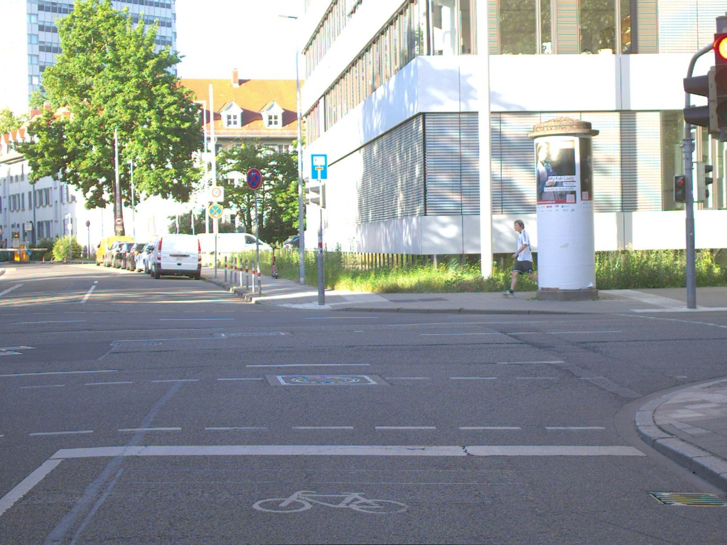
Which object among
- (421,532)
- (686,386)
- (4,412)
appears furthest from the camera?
(686,386)

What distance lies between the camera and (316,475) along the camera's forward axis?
408 inches

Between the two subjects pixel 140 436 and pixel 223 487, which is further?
pixel 140 436

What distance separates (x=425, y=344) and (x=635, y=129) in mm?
27236

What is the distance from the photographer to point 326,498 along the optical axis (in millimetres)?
9375

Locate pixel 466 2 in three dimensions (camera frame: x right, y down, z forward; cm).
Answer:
(316, -825, 4774)

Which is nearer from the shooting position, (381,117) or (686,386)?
(686,386)

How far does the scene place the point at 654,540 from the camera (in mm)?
8318

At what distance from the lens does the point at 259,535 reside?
26.9ft

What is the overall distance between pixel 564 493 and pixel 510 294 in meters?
28.8

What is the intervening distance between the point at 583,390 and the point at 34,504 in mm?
7781

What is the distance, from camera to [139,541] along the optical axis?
26.3 feet

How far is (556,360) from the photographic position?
62.9ft

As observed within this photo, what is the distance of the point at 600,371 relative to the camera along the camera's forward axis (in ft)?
58.7

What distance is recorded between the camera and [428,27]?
49299mm

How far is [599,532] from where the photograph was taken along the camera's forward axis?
852cm

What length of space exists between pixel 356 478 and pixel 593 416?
4.01 m

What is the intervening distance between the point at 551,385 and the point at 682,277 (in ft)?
81.8

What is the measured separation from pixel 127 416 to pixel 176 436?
4.96ft

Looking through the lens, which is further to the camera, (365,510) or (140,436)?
(140,436)

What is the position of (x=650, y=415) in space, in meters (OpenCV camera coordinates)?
(2.58, 1.28, 13.97)

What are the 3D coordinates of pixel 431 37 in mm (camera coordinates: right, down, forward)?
(2148, -7393, 49269)

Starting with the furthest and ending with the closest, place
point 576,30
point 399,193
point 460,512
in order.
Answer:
point 399,193
point 576,30
point 460,512
